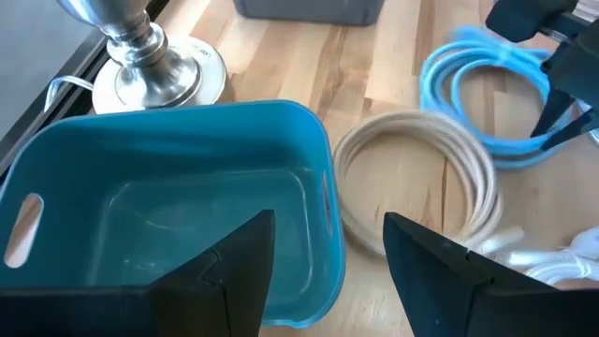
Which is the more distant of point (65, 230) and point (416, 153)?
point (416, 153)
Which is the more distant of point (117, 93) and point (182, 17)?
point (182, 17)
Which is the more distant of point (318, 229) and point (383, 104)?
point (383, 104)
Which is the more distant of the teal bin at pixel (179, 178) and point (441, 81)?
point (441, 81)
